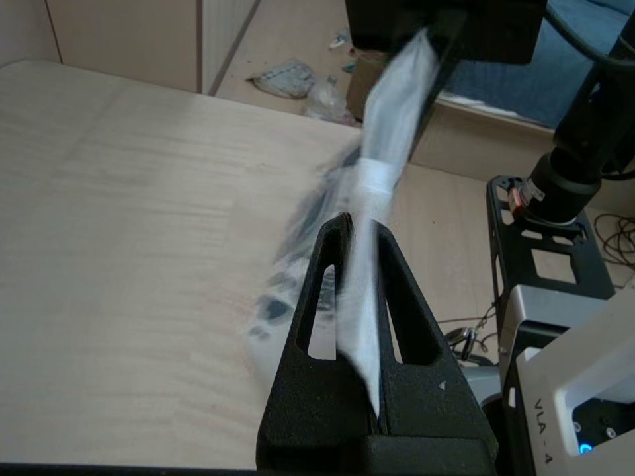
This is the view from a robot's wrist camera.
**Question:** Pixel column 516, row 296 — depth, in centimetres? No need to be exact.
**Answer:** Depth: 53 cm.

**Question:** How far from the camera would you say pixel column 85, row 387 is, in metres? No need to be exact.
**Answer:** About 0.23 m.

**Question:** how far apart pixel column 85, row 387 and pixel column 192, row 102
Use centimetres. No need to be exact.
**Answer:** I'd say 26 cm.

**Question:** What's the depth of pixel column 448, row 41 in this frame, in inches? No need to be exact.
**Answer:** 10 in, roughly.

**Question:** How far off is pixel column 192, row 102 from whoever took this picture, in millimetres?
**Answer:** About 394 mm from the camera.

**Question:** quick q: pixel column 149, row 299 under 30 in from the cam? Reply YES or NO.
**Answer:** YES

